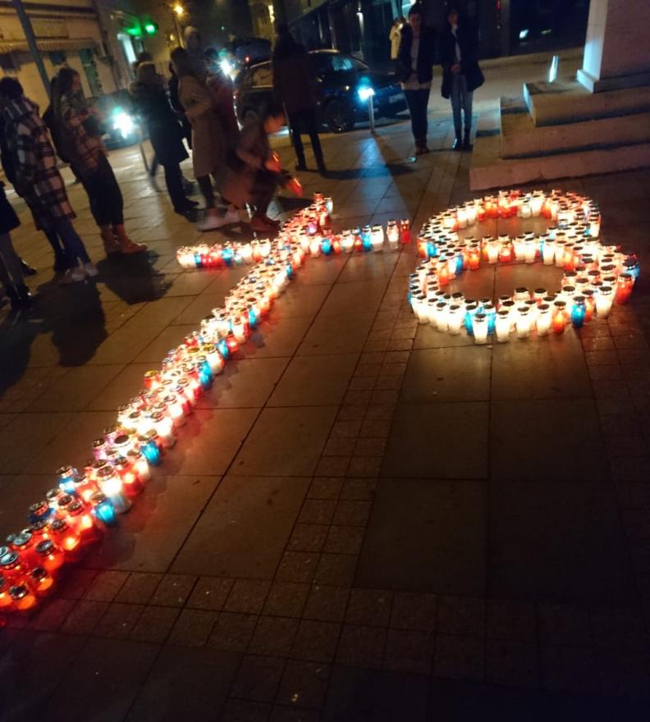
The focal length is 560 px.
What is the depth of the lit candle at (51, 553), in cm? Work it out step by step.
Opposite edges: (38, 543), (60, 567)
Physical span ≈ 17.6 cm
Span in pixels = √((60 - 38)² + (567 - 543)²) = 33 px
Depth = focal length × physical span / span in pixels = 560 × 17.6 / 33 = 298.7 cm
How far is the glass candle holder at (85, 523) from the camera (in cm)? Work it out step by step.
Opposite edges: (73, 499), (93, 541)
Physical span ≈ 26.0 cm
Span in pixels = √((93 - 73)² + (541 - 499)²) = 47 px
Depth = focal length × physical span / span in pixels = 560 × 26.0 / 47 = 309.8 cm
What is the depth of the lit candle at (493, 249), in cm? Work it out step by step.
Opposite edges: (491, 237), (495, 263)
Physical span ≈ 26.1 cm
Span in pixels = √((495 - 491)² + (263 - 237)²) = 26 px
Depth = focal length × physical span / span in pixels = 560 × 26.1 / 26 = 562.2 cm
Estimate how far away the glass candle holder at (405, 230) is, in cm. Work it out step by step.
Opposite edges: (404, 219), (405, 244)
Physical span ≈ 28.5 cm
Span in pixels = √((405 - 404)² + (244 - 219)²) = 25 px
Depth = focal length × physical span / span in pixels = 560 × 28.5 / 25 = 638.4 cm
